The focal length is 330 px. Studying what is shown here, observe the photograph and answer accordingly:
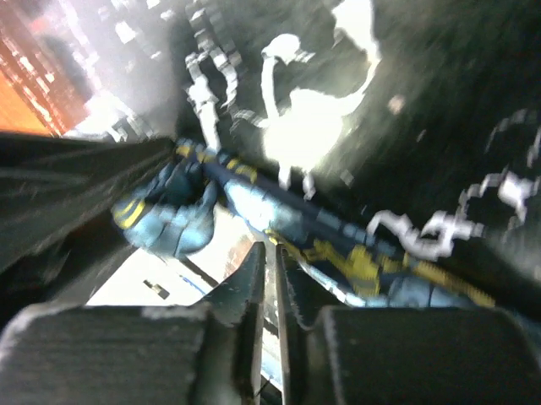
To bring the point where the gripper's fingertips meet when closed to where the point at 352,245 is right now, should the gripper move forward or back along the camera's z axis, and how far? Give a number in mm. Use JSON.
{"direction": "back", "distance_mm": 47}

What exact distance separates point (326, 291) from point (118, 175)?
3.60 inches

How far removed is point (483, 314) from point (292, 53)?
63mm

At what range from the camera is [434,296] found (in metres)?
0.088

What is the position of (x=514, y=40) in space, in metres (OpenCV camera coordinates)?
(0.034, -0.024, 0.047)

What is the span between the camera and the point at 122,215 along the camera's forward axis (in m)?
0.129

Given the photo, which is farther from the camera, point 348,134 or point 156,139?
point 156,139

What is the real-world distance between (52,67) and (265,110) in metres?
0.169

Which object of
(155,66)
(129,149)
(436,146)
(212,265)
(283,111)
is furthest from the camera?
(212,265)

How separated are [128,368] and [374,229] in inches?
3.19

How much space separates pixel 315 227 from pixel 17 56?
0.248m

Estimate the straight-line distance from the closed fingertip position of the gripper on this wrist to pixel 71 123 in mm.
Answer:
212

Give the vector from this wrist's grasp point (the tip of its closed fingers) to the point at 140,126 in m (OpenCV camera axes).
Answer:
(-0.066, -0.060, 0.018)

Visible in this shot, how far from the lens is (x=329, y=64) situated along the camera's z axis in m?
0.070

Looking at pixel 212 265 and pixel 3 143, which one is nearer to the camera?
pixel 3 143

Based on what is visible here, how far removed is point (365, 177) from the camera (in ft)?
0.286

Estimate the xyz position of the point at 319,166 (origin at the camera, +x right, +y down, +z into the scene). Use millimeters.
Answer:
(13, -11, 96)

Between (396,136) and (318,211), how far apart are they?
4.4cm

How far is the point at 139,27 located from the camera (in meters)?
0.106

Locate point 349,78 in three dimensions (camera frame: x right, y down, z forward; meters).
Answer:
(0.016, -0.027, 0.069)

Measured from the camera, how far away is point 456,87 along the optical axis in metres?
0.056

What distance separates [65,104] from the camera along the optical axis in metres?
0.232

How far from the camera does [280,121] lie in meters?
0.094

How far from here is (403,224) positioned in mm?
90

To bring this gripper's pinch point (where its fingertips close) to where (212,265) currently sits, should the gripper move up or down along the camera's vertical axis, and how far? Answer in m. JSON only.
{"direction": "down", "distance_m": 0.035}

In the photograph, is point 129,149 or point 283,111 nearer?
point 283,111

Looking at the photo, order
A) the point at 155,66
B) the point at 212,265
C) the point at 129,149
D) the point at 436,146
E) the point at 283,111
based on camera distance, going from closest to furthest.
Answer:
the point at 436,146 → the point at 283,111 → the point at 155,66 → the point at 129,149 → the point at 212,265
